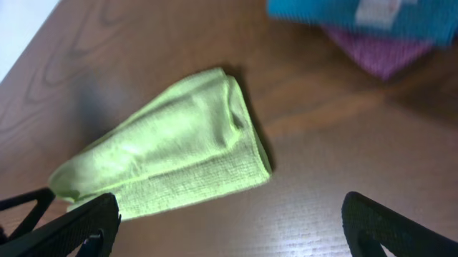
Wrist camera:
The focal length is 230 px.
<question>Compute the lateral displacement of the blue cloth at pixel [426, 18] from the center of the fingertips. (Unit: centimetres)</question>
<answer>10 cm right or so.</answer>
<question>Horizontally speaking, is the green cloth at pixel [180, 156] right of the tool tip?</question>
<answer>No</answer>
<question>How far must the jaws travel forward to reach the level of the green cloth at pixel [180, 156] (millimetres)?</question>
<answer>Still 127 mm.</answer>
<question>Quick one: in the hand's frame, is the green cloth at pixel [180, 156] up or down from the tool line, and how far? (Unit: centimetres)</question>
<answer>The gripper should go 5 cm down.</answer>
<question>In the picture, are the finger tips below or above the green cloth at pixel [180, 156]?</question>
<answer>The finger tips appear below the green cloth at pixel [180, 156] in the picture.</answer>
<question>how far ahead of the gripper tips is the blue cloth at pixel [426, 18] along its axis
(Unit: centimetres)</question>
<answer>About 6 cm, forward only.</answer>
